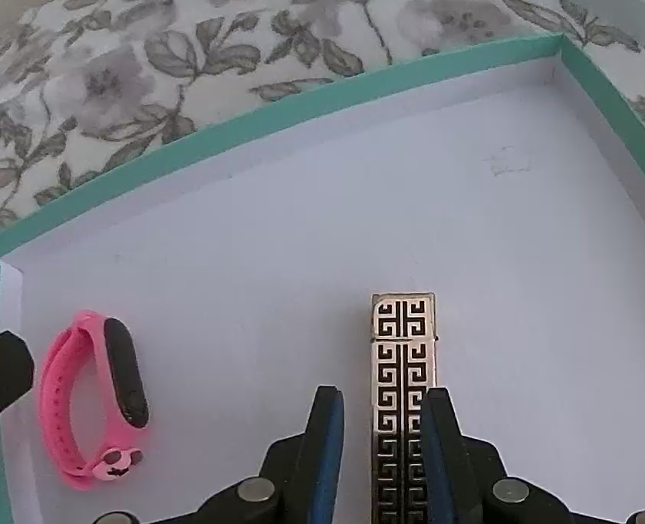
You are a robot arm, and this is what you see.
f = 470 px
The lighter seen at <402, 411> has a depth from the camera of 13.4 centimeters.
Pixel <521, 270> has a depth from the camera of 16.1 centimeters.
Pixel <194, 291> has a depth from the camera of 18.4 centimeters.
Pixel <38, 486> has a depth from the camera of 16.4 centimeters.
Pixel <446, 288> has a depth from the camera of 16.4 centimeters.
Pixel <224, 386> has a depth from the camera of 16.6 centimeters.
